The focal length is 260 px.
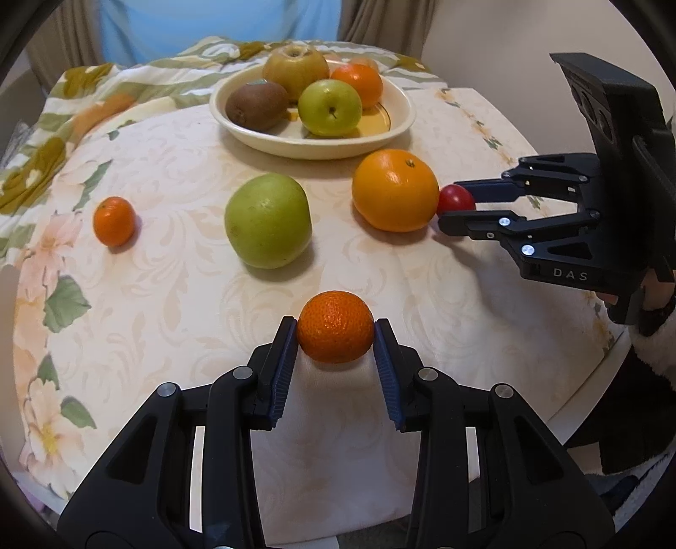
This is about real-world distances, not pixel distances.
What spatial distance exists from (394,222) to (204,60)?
1.016 metres

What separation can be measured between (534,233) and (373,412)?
13.4cm

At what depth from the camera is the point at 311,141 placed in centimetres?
16.6

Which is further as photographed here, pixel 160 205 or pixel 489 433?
pixel 160 205

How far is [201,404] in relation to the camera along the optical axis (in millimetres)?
66

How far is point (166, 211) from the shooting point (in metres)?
0.165

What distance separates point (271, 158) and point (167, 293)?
0.134 meters

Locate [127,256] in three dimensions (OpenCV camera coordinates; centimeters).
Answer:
(-15.1, -0.1, 14.3)

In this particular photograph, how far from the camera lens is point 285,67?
0.200 meters

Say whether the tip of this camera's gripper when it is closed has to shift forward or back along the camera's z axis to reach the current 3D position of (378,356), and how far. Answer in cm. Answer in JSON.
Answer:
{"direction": "back", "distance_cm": 2.7}

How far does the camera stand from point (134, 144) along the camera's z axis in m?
0.200

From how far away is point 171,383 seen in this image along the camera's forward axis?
0.222ft

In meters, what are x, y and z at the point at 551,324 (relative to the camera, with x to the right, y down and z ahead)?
(0.184, 0.057, 0.160)

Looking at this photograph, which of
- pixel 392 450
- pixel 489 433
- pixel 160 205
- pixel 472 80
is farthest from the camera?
pixel 472 80

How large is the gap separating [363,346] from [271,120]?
0.626 feet

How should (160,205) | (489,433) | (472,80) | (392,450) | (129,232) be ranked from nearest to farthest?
(489,433), (392,450), (129,232), (160,205), (472,80)

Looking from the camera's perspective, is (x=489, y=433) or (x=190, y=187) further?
(x=190, y=187)

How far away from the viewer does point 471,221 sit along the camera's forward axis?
15.2 cm

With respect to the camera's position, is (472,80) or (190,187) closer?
(190,187)

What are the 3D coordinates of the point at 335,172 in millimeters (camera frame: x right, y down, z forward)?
(-1, -70, 203)

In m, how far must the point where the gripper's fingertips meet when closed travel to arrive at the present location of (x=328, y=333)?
0.026

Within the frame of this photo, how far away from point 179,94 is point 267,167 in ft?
1.982

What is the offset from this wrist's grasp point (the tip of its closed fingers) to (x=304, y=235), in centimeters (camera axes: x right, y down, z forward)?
(-1.7, -4.6, 0.5)

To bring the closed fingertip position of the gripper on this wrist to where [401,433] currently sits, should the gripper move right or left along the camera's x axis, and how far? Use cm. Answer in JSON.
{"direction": "right", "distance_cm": 3.6}

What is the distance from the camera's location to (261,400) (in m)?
0.071

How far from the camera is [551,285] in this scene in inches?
7.08

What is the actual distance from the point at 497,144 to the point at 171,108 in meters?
0.718
